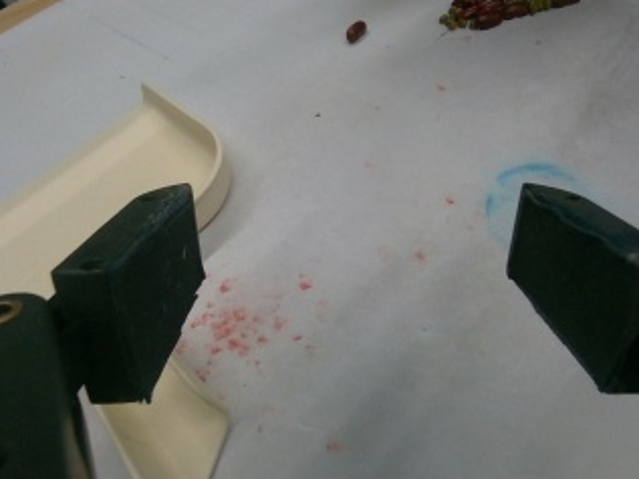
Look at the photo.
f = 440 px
**Question:** The surface at (317, 71) — depth?
**Answer:** 9.5 inches.

**Question:** Is the surface at (561, 427) nearer the camera than the surface at (259, 318) is?
**Answer:** Yes.

**Question:** Which is the more distant of the surface at (83, 292) and the surface at (289, 210)?
**Answer:** The surface at (289, 210).

**Question:** How far is the surface at (488, 202) from me, looking through this camera?
**Answer:** 6.9 inches.

**Question:** If you measured straight from the surface at (488, 202) to the surface at (83, 292) with a ruler, what would you get?
**Answer:** 5.9 inches.

**Question:** What's the distance to the surface at (486, 323) from the camera position?
**Answer:** 5.8 inches.

